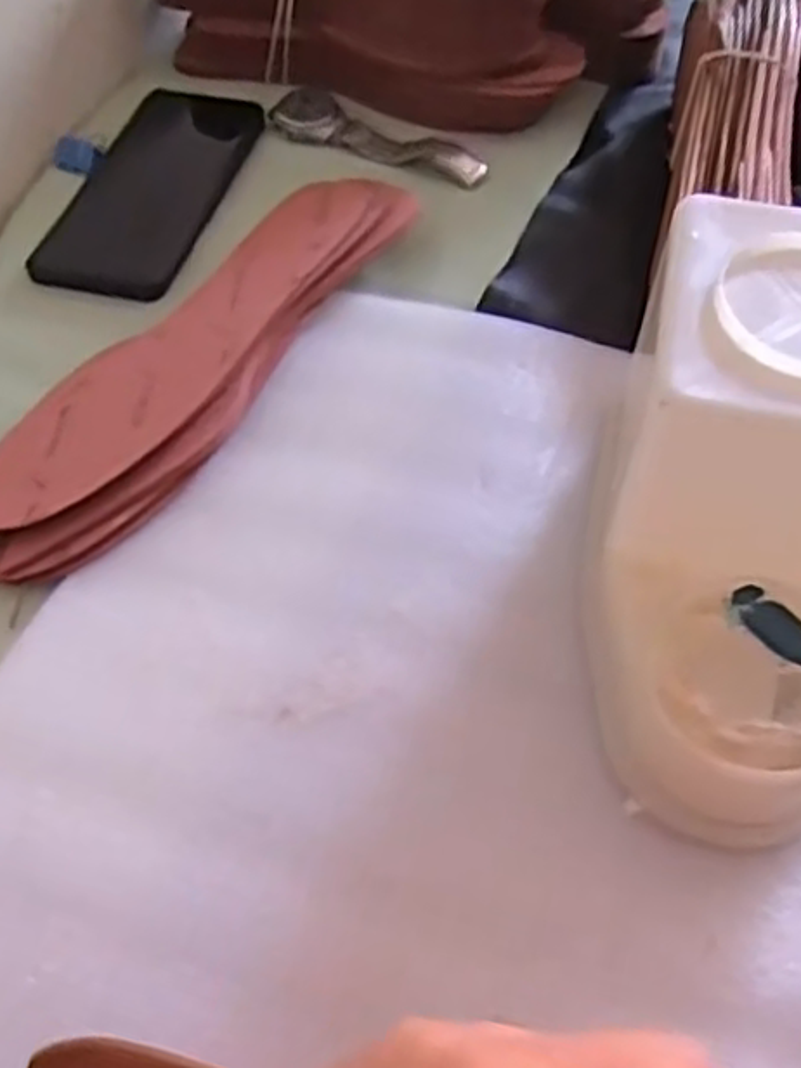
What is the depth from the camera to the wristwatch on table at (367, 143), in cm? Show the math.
Edge pixels: (269, 108), (489, 167)
Physical size across the view ≈ 13.0 cm
Size in pixels = √((489 − 269)² + (167 − 108)²) = 228 px
Focal length ≈ 1060 px
Distance = focal length × physical size ÷ size in pixels = 1060 × 13.0 ÷ 228 = 60.4 cm
